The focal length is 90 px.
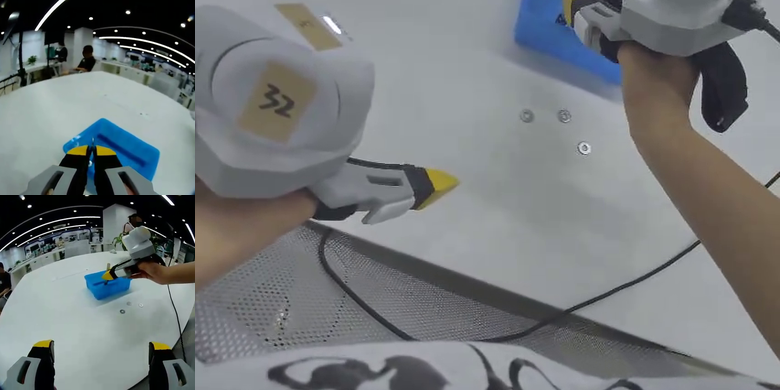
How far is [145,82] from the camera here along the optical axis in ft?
7.569

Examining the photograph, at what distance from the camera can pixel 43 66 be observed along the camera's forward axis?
1610mm

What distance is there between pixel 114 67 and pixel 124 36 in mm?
2014

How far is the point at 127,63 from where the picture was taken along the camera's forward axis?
4189 millimetres

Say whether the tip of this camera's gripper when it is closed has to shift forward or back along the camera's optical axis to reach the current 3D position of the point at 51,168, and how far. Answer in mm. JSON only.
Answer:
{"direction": "back", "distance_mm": 80}

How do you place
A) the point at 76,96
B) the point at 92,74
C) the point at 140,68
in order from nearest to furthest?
the point at 76,96 → the point at 92,74 → the point at 140,68

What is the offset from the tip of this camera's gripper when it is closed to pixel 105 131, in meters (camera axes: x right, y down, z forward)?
(0.026, 0.015, 0.081)

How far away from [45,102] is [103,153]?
0.347 meters

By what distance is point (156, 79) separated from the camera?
105.4cm

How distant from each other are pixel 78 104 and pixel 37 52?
157.62 inches

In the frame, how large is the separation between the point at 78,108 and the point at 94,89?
0.215 metres

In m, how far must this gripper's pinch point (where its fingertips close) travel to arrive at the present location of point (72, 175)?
0.084

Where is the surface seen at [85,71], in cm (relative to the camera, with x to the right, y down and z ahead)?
(-24.9, -53.5, 171.5)

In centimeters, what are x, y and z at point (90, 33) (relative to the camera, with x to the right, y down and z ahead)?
(-25.5, -270.8, 292.0)

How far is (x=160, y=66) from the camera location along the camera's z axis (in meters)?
3.475

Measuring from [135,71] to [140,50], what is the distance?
3.399 m

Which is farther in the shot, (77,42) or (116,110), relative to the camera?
(77,42)

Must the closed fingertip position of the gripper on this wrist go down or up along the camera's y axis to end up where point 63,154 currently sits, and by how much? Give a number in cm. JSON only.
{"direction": "down", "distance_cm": 5.7}

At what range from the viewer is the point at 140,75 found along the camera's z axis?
78.70 inches

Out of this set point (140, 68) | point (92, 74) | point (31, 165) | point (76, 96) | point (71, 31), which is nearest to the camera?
point (31, 165)

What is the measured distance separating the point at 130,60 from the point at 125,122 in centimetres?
461.8

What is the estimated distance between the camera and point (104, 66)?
298.5cm

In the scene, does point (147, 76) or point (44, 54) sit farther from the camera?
point (44, 54)

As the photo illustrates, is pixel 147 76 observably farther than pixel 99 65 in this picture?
No

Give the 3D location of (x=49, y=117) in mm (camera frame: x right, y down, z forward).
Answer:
(-161, 65, 252)

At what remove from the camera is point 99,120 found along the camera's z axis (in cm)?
19.8

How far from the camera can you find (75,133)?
0.214m
